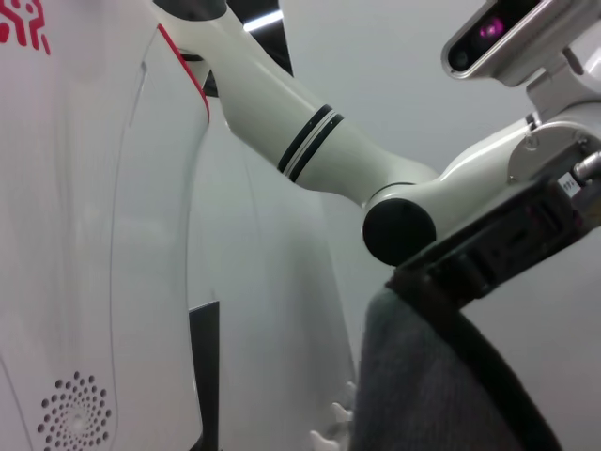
Input: Point (171, 390) vs point (484, 116): is the first one farther from the camera? True or false?
Output: false
Input: Find the depth of point (423, 133).
Output: 70.5 centimeters
Input: Camera distance of point (76, 194)?
Output: 26.8 centimeters
Input: the depth at point (399, 32)?
Output: 70.9 centimeters
Input: Calculate the distance from point (34, 122) to point (171, 390).
Output: 15.9 centimeters
